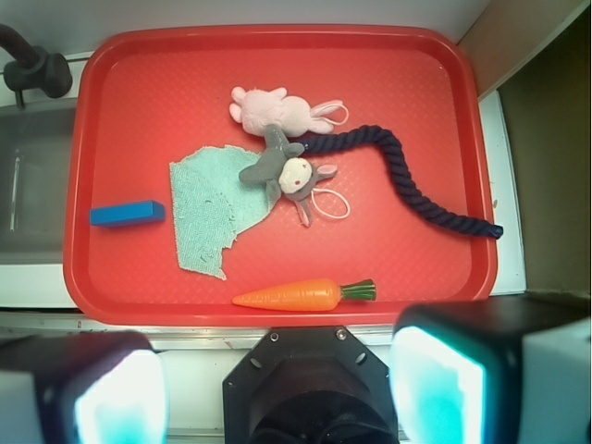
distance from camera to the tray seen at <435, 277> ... 285 mm
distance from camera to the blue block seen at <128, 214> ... 262 mm
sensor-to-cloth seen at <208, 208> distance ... 286 mm
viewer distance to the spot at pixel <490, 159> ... 300 mm
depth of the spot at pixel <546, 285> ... 272 mm
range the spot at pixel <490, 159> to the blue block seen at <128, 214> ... 355 mm
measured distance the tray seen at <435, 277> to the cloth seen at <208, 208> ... 224 mm
